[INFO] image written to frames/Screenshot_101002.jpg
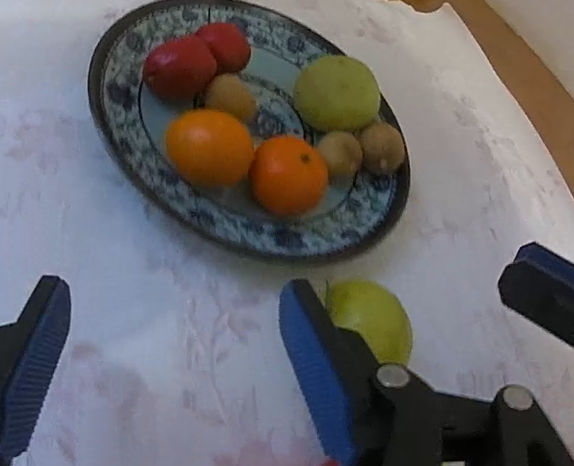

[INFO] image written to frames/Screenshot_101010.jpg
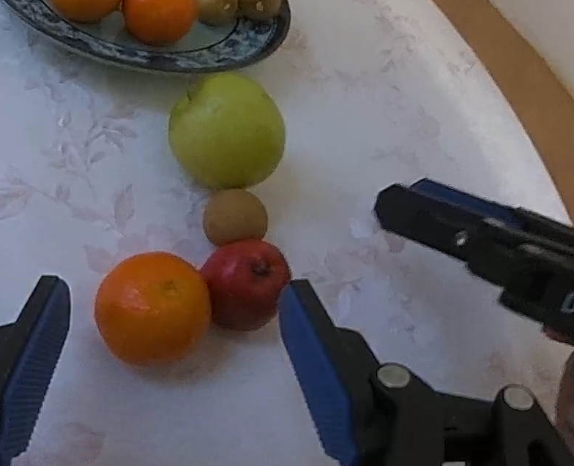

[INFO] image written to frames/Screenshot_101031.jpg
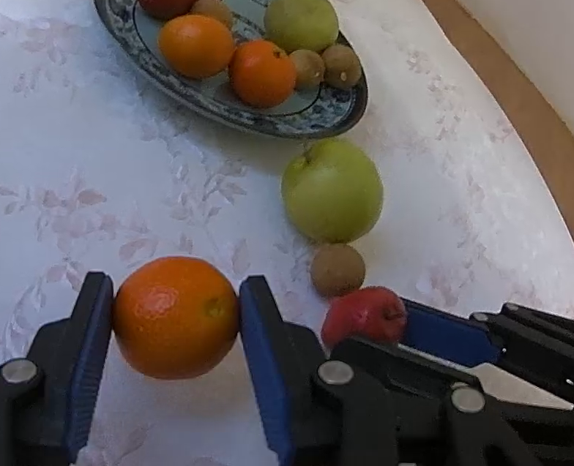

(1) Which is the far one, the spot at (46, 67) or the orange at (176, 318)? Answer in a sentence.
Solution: Between the spot at (46, 67) and the orange at (176, 318), the object deeper in the scene is the spot at (46, 67).
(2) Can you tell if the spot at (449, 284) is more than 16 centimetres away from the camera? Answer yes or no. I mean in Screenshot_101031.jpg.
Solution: Yes
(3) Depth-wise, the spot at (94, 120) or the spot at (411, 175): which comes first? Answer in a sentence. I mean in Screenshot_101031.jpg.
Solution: For the spot at (94, 120) versus the spot at (411, 175), closer to the camera is the spot at (94, 120).
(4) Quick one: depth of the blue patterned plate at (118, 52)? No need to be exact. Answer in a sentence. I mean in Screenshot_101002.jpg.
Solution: By my estimate, the blue patterned plate at (118, 52) is 20 centimetres from the camera.
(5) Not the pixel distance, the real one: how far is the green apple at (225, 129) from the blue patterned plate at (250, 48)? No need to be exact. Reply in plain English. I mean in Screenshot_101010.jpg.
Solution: Straight-line distance, the green apple at (225, 129) to the blue patterned plate at (250, 48): 9 centimetres.
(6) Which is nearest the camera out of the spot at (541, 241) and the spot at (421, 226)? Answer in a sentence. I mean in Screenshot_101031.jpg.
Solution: From the camera's viewpoint, the closer of the spot at (541, 241) and the spot at (421, 226) is the spot at (421, 226).
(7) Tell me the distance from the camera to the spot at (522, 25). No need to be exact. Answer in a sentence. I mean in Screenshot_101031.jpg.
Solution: By my estimate, the spot at (522, 25) is 64 centimetres from the camera.
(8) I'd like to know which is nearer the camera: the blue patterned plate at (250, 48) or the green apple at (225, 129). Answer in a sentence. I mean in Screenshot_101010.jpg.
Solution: From the camera's viewpoint, the closer of the blue patterned plate at (250, 48) and the green apple at (225, 129) is the green apple.
